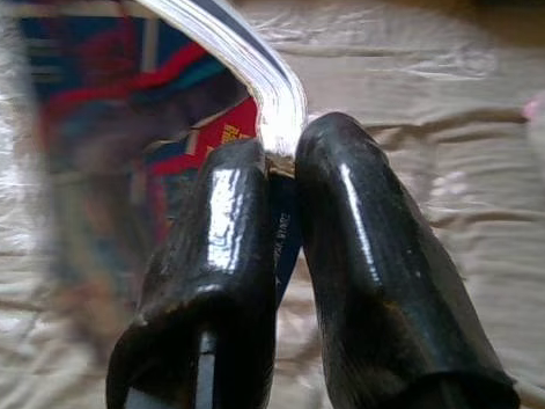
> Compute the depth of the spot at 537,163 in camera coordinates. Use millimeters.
503 mm
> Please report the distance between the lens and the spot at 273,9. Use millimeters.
780 mm
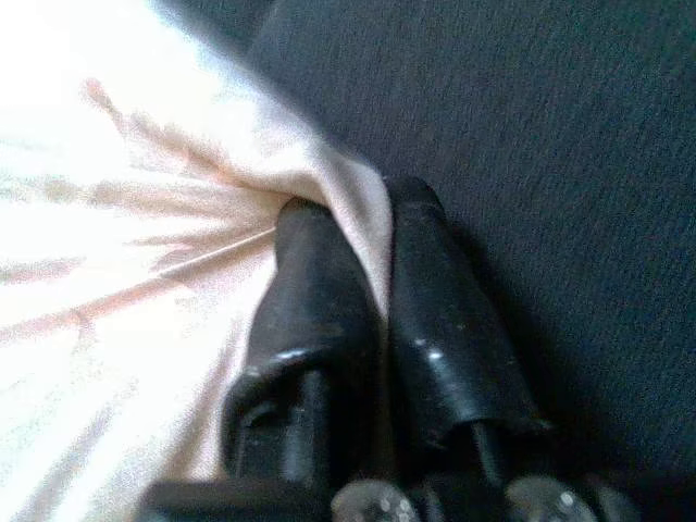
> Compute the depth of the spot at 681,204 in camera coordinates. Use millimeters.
91 mm
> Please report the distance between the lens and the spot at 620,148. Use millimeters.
99 mm
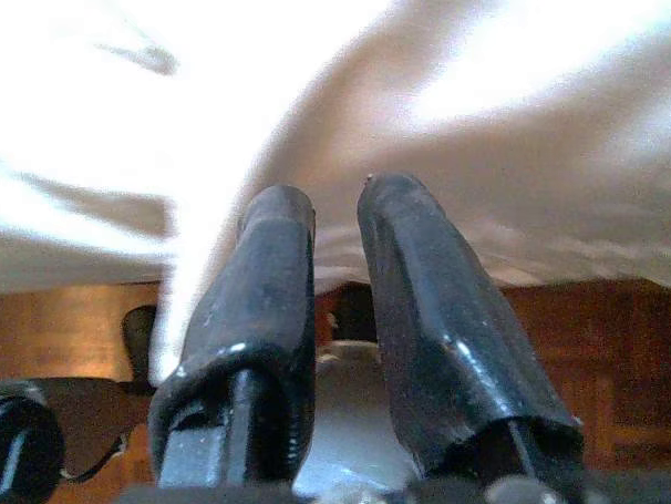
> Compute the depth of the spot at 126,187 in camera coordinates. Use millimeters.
184 mm
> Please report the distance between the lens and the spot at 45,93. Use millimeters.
178 mm
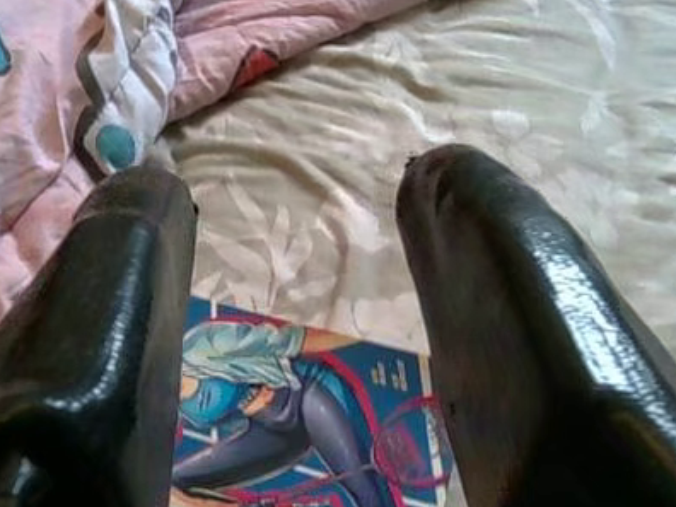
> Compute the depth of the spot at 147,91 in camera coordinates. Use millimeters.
406 mm
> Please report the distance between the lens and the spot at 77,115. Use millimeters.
378 mm
